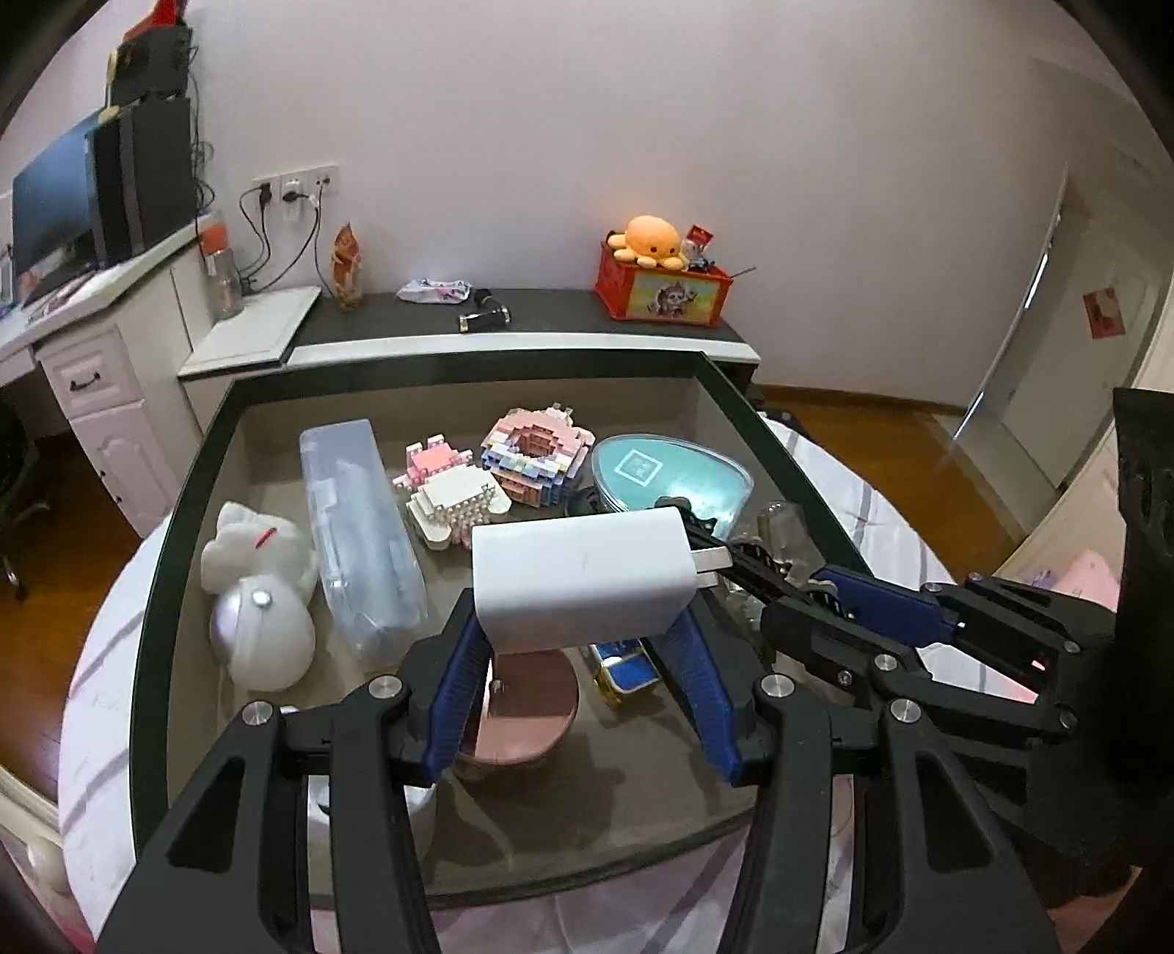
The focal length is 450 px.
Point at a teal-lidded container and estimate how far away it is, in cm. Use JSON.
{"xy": [633, 468], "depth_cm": 19.3}
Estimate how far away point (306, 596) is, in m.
0.156
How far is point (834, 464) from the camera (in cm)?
30.0
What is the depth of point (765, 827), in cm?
4.6
